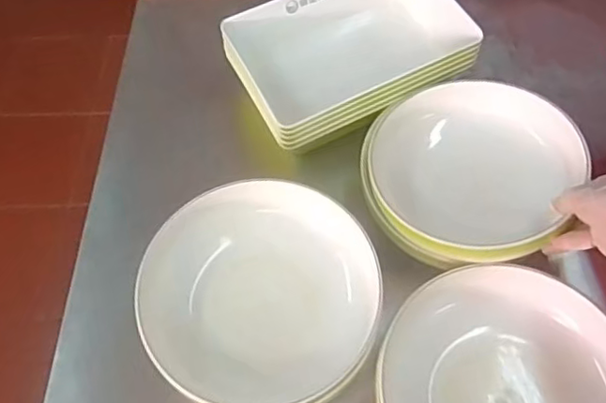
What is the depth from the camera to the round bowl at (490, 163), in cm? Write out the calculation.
Edges: (360, 173), (591, 173)
Real span parallel to the image plane ≈ 27.4 cm
Span in pixels = 591 − 360 = 231 px
Focal length ≈ 620 px
Depth = focal length × real span / span in pixels = 620 × 27.4 / 231 = 73.5 cm
